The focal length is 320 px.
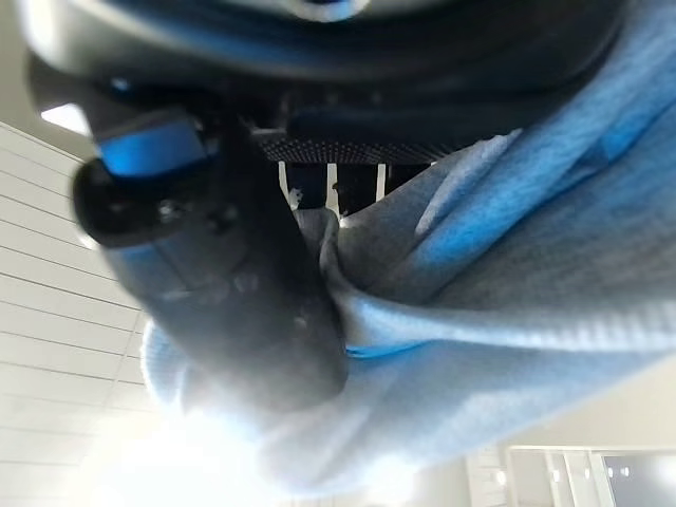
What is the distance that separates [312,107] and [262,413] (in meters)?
0.067

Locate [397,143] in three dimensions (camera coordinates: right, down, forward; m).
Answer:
(0.012, -0.024, 0.063)

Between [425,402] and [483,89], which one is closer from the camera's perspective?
[483,89]

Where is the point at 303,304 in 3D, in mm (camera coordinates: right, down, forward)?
(-7, 8, 62)

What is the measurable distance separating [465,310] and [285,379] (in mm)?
40

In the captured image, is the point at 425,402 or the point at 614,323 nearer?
the point at 614,323

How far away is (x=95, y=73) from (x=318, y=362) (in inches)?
2.40

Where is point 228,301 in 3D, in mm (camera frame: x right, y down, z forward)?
(-18, 6, 54)

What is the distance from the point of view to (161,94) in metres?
0.046

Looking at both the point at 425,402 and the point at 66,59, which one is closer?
the point at 66,59

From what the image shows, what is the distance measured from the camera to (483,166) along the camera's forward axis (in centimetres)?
6.2

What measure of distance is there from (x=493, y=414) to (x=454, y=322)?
2.4 centimetres

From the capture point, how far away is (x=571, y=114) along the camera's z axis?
2.08 inches

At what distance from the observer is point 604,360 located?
0.057m

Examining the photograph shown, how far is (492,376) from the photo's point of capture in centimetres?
6.7

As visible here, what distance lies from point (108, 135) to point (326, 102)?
32 mm

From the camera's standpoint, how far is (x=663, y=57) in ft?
0.153

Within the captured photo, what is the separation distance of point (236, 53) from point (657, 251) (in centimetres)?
7.1

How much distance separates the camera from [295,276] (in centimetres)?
6.0

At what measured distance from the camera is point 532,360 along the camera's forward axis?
0.210ft

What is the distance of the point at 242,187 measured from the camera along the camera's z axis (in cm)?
4.9
